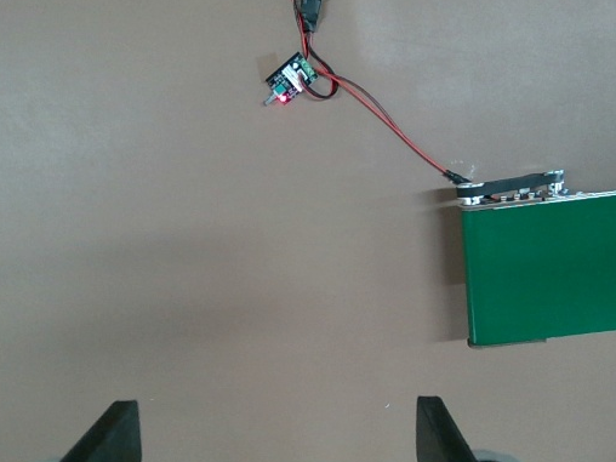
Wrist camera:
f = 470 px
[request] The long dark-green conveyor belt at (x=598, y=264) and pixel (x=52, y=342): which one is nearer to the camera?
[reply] The long dark-green conveyor belt at (x=598, y=264).
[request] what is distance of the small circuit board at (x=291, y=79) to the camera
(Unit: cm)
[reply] 51.6 cm.
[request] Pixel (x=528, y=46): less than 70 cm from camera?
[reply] Yes.
